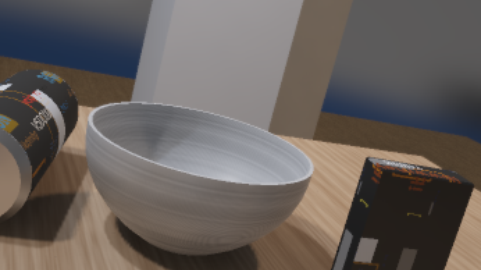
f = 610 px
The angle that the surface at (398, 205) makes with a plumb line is 0°.
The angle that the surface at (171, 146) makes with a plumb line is 25°.
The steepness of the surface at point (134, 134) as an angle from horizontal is 73°.
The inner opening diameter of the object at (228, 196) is 5 inches.
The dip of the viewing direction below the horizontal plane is 15°.
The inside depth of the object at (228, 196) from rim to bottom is 2 inches.
